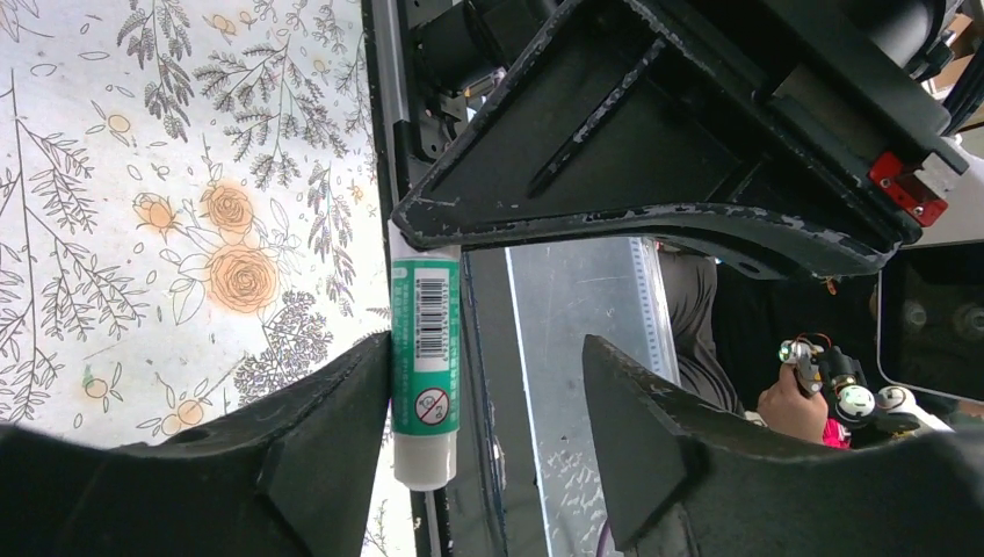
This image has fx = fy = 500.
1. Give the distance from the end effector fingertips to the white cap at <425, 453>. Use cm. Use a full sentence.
The distance from the fingertips to the white cap at <425, 453> is 3.5 centimeters.
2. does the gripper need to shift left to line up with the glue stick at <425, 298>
Yep
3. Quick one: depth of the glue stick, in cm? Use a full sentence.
The scene depth at the glue stick is 13.4 centimeters.
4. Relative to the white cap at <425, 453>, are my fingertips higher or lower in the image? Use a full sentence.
In the image, the fingertips appear higher than the white cap at <425, 453>.
